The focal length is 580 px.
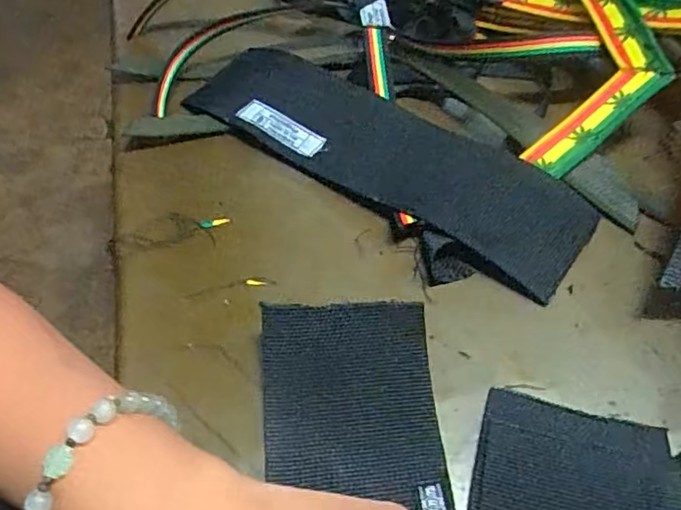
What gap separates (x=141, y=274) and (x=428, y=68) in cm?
23.6

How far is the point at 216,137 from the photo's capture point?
1.225 ft

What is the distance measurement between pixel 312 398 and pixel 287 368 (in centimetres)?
1.8

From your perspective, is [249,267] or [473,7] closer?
[249,267]

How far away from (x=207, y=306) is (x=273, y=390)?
0.061m

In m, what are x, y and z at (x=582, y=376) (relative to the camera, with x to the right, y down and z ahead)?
(0.114, 0.057, 0.271)

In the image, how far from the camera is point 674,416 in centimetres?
25.8

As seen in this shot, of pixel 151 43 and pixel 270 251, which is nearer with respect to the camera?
pixel 270 251

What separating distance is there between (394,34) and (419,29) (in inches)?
0.96

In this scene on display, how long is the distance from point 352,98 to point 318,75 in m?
0.036

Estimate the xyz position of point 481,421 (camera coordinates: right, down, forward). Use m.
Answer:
(0.063, 0.075, 0.259)

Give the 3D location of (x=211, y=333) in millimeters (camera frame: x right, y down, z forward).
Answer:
(-64, 39, 287)

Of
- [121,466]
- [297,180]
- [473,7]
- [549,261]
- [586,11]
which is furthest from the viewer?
[473,7]

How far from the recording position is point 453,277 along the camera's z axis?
12.01 inches

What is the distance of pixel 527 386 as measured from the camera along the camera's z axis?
26.6cm

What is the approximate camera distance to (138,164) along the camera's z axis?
36.0 centimetres

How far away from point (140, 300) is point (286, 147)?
132 mm

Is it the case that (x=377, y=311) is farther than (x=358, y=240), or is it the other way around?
(x=358, y=240)

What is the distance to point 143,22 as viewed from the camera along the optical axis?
437mm

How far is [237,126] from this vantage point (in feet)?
1.228

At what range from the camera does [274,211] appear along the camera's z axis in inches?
13.30

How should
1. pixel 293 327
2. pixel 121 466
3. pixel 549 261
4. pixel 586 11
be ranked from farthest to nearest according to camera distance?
pixel 586 11, pixel 549 261, pixel 293 327, pixel 121 466

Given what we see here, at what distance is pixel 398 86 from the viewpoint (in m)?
0.399
